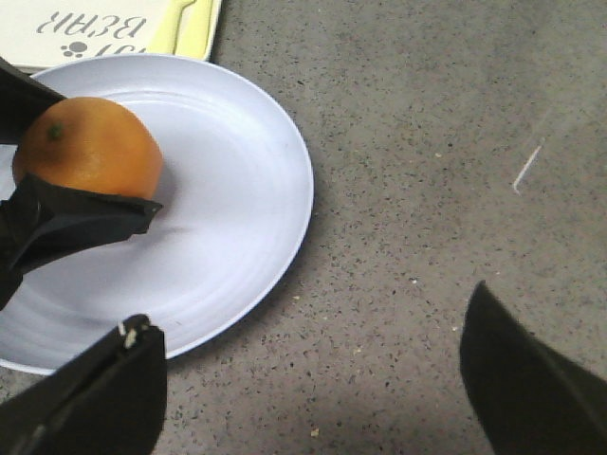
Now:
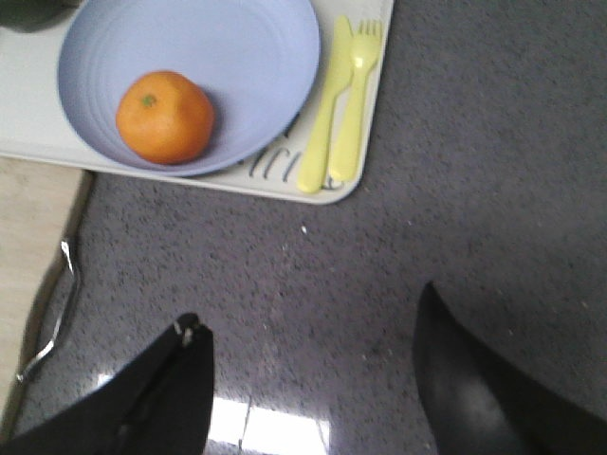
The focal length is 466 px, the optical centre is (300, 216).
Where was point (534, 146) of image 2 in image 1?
[373, 44]
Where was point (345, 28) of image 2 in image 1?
out of view
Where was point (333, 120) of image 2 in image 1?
[182, 25]
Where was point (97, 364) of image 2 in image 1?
out of view
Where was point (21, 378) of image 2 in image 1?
out of view
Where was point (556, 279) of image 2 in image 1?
[407, 136]
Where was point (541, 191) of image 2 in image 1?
[383, 74]
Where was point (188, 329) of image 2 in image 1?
on the gripper
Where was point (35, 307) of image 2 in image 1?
out of view
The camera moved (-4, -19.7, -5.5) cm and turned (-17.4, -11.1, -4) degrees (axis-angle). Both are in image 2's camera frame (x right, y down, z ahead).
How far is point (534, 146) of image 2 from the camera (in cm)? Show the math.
Match in image 1: (373, 44)
Lens distortion: small
With the camera's turn undone = (373, 44) rotated by (17.4, 11.1, 4) degrees = (515, -151)
Disparity in y = -151 - 146 = -297 px
Pixels from centre = -151 - 216 = -367 px
Depth = (focal length × move down - pixels from centre × move ahead) / disparity = (466 × (-19.7) - (-367) × (-5.5)) / (-297) = (-9180.2 - 2018.5) / (-297) = -11198.7 / (-297) = 37.7 cm
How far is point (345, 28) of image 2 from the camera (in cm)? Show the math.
Match in image 1: out of view, so can't triangulate
Estimated depth ≈ 41.6 cm
